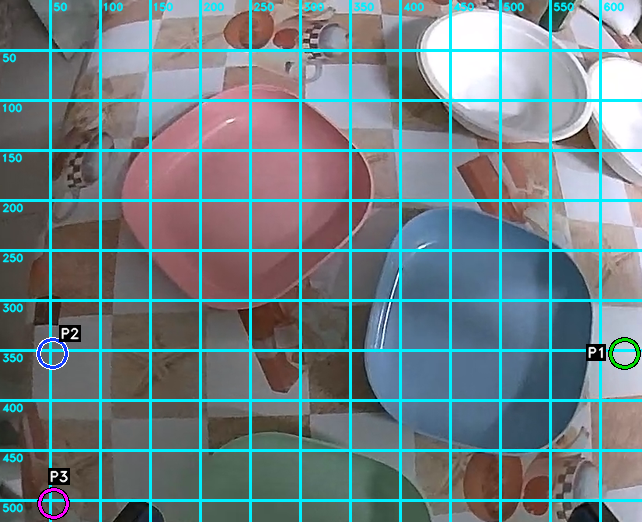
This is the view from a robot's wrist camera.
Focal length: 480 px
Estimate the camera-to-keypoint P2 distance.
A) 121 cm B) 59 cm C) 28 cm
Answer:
C
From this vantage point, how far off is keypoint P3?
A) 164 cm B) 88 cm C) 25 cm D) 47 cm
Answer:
C
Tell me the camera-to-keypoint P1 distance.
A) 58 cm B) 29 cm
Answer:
B
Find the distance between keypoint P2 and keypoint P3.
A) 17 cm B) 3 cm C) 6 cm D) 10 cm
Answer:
D
